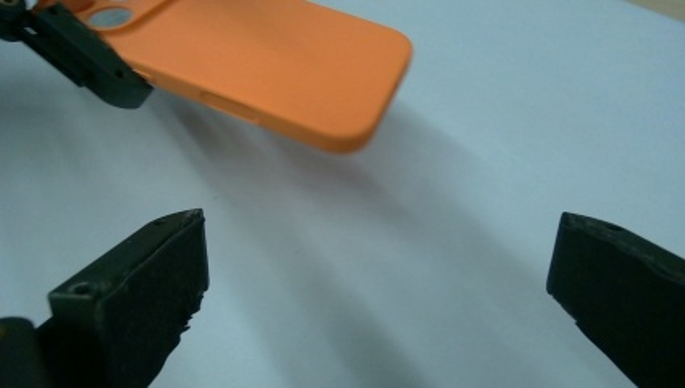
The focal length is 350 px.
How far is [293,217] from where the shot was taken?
19.6 centimetres

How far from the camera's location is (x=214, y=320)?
167mm

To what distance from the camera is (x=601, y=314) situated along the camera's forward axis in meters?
0.076

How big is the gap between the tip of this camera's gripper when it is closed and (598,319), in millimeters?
63

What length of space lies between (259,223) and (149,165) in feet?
0.288

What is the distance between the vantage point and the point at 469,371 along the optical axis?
0.493ft

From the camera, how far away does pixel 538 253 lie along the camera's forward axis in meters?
0.178

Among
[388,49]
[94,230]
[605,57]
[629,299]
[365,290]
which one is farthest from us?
[605,57]

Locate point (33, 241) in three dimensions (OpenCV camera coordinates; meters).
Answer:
(-0.174, 0.027, 0.196)

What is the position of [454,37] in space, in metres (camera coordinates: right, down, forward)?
(0.091, -0.126, 0.282)

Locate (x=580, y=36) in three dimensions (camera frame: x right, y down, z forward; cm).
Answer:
(19.0, -12.5, 27.7)

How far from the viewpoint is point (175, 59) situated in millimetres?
137

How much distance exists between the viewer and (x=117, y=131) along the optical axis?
0.240 m

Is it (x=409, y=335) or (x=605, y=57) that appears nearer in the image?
(x=409, y=335)

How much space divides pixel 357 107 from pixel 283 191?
0.303 ft

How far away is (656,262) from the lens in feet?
0.214

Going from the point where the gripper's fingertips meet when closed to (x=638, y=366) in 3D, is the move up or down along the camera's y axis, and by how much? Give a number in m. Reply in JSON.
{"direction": "down", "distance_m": 0.027}

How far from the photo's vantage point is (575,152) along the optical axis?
21.2 centimetres

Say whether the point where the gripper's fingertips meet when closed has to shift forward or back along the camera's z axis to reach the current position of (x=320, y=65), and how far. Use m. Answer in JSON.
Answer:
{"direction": "forward", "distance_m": 0.027}

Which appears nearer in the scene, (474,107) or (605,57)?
(474,107)

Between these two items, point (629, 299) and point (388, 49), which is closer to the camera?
point (629, 299)

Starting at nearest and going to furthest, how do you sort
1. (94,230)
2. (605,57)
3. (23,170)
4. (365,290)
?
(365,290) < (94,230) < (23,170) < (605,57)

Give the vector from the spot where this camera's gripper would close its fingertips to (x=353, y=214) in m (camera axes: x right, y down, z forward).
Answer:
(-0.003, 0.005, 0.083)

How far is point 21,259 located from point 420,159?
0.759ft

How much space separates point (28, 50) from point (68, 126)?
0.118m

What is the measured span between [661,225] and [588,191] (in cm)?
3.7

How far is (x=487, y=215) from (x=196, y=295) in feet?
0.528
